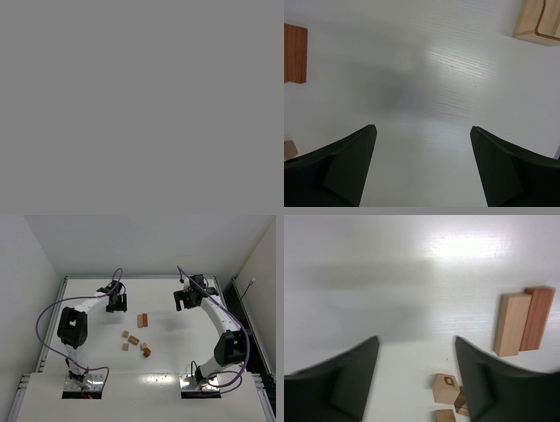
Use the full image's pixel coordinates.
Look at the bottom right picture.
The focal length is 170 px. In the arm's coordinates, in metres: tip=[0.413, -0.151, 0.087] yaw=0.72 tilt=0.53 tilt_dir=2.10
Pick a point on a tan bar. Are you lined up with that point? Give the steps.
Tan bar: at (511, 323)
Spot straight below the gripper: (411, 314)
Error right in the picture ≈ 0.129 m
Error up in the picture ≈ -0.014 m
Picture right, in the arm's axes = (cos(yaw), sin(yaw)) = (cos(0.72), sin(0.72)) = (0.752, 0.659)
Picture up, in the arm's axes = (-sin(yaw), cos(yaw)) = (-0.659, 0.752)
Move = error right × picture right + error up × picture up = 0.129 × (0.752, 0.659) + (-0.014) × (-0.659, 0.752) = (0.106, 0.074) m
New position = tip + move = (0.413, -0.151) + (0.106, 0.074) = (0.519, -0.077) m
Length of the move = √(0.106² + 0.074²) = 0.129 m
Lined up (within 0.02 m)? 0.129 ≥ 0.02, so no
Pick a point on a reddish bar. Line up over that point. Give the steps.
Reddish bar: at (538, 318)
Spot straight below the gripper: (411, 314)
Error right in the picture ≈ 0.165 m
Error up in the picture ≈ -0.008 m
Picture right, in the arm's axes = (cos(yaw), sin(yaw)) = (cos(0.72), sin(0.72)) = (0.752, 0.659)
Picture up, in the arm's axes = (-sin(yaw), cos(yaw)) = (-0.659, 0.752)
Move = error right × picture right + error up × picture up = 0.165 × (0.752, 0.659) + (-0.008) × (-0.659, 0.752) = (0.129, 0.103) m
New position = tip + move = (0.413, -0.151) + (0.129, 0.103) = (0.542, -0.048) m
Length of the move = √(0.129² + 0.103²) = 0.165 m
Lined up before the move (within 0.02 m)? 0.165 ≥ 0.02, so no
